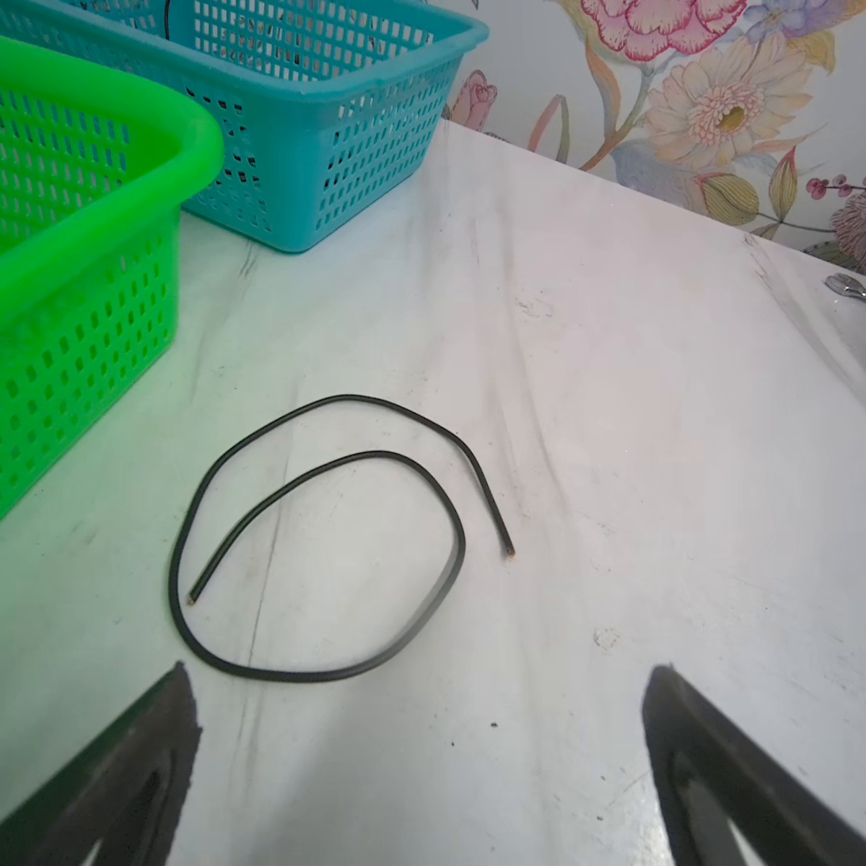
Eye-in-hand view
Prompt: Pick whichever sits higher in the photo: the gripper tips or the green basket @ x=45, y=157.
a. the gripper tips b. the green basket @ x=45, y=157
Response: b

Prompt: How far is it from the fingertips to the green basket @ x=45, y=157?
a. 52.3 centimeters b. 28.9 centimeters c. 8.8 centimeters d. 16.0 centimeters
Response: b

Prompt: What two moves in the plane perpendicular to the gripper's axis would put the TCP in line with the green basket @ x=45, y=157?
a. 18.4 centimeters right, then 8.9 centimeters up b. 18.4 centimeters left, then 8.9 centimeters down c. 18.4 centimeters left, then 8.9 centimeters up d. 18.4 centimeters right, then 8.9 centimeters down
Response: c

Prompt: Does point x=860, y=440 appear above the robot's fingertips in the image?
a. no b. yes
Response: b

